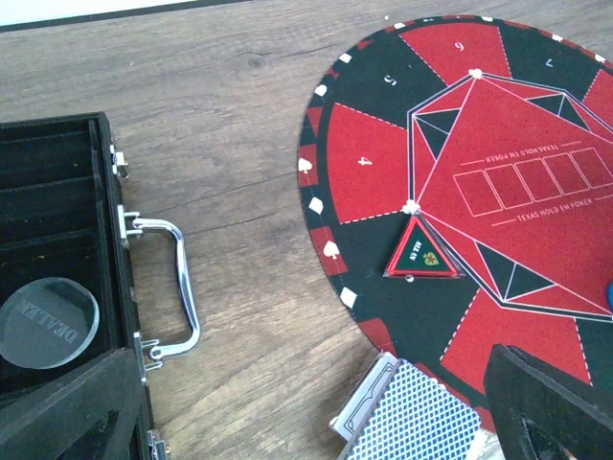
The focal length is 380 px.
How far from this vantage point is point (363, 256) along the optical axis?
1.036 feet

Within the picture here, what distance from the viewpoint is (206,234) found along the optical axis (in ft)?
1.002

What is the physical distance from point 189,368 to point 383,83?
0.333 meters

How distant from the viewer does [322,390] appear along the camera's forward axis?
0.271 meters

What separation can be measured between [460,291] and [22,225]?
0.349 metres

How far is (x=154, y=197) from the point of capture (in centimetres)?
31.1

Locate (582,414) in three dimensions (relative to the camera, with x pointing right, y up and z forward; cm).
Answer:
(4.5, -3.0, 6.2)

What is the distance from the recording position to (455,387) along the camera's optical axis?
0.931 feet

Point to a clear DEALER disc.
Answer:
[48, 321]

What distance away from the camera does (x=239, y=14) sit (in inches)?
16.30

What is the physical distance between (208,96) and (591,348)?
410 millimetres

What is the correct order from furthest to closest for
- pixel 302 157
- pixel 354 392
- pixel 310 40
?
pixel 310 40
pixel 302 157
pixel 354 392

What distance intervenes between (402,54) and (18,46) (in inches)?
15.32

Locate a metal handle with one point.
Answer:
(186, 288)

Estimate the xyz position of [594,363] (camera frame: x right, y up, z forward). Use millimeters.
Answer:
(236, -108, 309)

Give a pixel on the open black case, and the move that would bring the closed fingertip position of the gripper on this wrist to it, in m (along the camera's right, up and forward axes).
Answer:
[57, 192], offset (-0.190, 0.066, 0.184)

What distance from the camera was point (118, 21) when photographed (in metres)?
0.384

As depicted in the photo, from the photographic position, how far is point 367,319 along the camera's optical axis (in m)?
0.295

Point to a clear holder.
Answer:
[412,417]

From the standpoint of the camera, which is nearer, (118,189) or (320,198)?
(118,189)

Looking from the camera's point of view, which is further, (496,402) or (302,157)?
(302,157)
